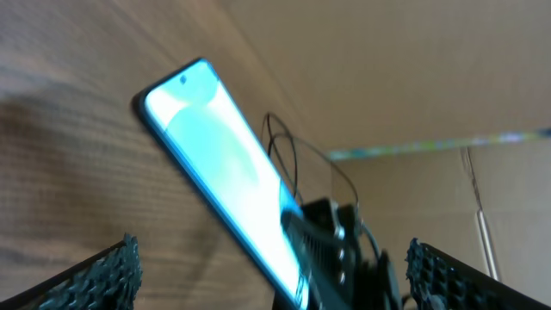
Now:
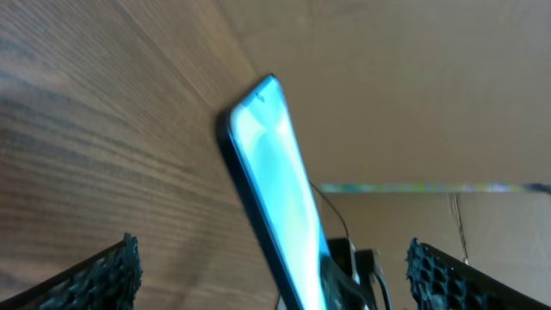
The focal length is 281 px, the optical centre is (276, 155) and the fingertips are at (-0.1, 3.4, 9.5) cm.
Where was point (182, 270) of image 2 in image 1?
[196, 241]
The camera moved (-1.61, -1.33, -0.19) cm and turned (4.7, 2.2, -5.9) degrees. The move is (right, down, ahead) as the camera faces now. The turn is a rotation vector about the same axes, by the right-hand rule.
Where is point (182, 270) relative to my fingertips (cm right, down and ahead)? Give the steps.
Match in image 1: (196, 241)
Lens distortion: small
Without the rotation = (196, 241) rotated by (-4.7, -2.2, 5.9) degrees = (172, 258)
Shift in y = 258 − 270 = -12 px
Pixels from centre = 258 − 155 = 103 px
Depth = (focal length × move down − pixels from centre × move ahead) ÷ shift = (281 × (-1.33) − 103 × (-0.19)) ÷ (-12) = (-373.73 − (-19.57)) ÷ (-12) = -354.16 ÷ (-12) = 29.5 cm
Right of the camera ≈ -10.0 cm
Down from the camera ≈ 12.2 cm
From the fingertips = (right, down, depth) − fingertips = (-10.0, 12.2, 29.5) − (-0.1, 3.4, 9.5) = (-9.9, 8.8, 20.0) cm
If I closed now, would that point be between the fingertips? no
